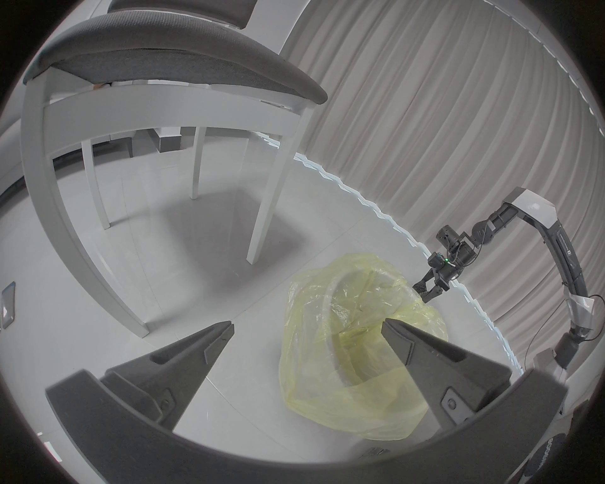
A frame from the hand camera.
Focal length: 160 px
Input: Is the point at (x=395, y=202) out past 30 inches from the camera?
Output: Yes
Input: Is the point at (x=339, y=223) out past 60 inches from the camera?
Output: No
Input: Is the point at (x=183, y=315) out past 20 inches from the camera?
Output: No
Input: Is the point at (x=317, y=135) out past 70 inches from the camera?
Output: No
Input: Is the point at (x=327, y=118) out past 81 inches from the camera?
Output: No
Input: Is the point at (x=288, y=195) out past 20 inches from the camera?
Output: Yes
